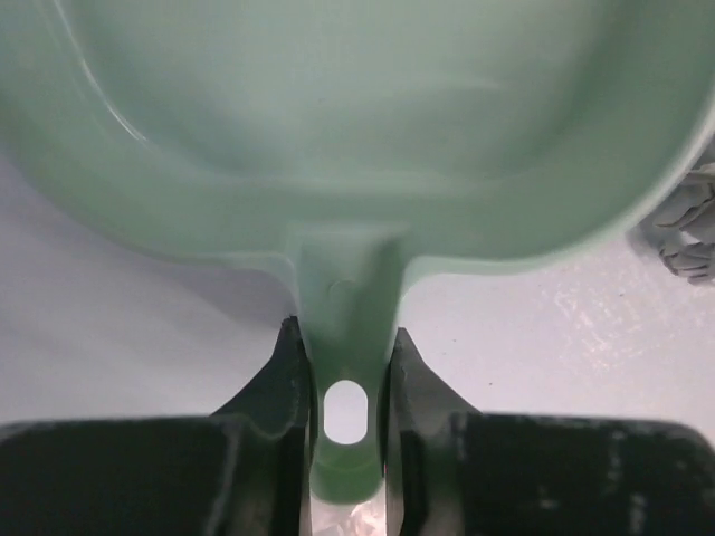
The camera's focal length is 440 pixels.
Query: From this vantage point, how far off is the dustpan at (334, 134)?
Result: 113 mm
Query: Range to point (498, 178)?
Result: 114 mm
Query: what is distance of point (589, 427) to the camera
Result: 35 mm
